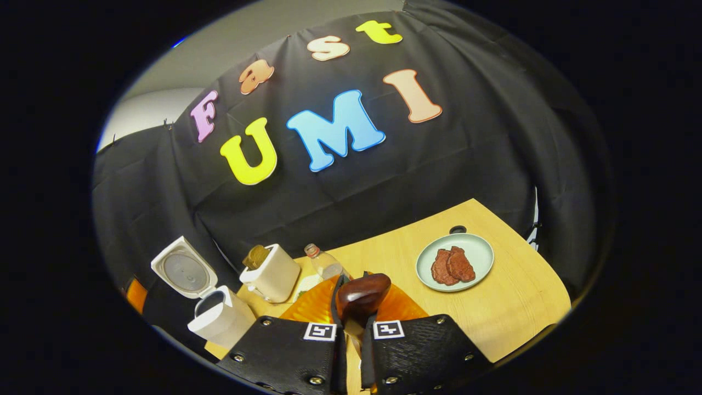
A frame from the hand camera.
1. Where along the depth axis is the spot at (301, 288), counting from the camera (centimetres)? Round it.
57 cm.
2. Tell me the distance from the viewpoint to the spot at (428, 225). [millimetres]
620 mm.
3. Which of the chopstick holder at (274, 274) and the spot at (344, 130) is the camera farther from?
The spot at (344, 130).
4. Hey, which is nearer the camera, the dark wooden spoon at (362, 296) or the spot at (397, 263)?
The dark wooden spoon at (362, 296).
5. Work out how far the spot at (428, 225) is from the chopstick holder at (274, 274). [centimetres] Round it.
61 cm.
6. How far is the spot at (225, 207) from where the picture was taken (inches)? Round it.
31 in.
